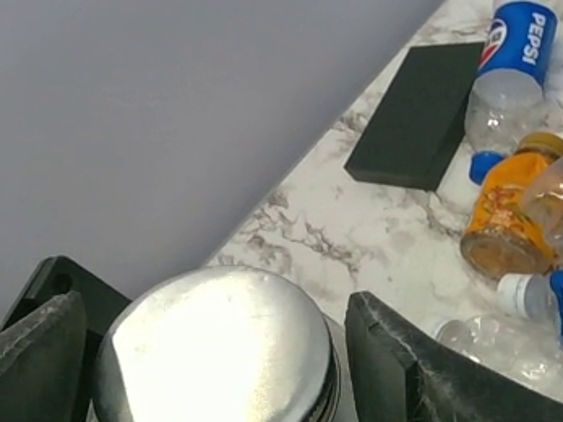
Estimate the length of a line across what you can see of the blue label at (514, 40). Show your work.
True span ≈ 5.3 cm
Endpoints: (488, 35), (550, 48)
Apparent span = √((550 − 488)² + (48 − 35)²) = 63 px
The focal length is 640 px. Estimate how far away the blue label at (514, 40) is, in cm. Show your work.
Distance = focal length × true span / apparent span = 640 × 5.3 / 63 = 53.8 cm
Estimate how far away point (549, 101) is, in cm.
55.7
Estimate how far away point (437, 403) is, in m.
0.084
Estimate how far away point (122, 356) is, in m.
0.138
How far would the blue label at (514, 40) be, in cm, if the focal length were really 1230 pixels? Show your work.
Distance = focal length × true span / apparent span = 1230 × 5.3 / 63 = 103.5 cm
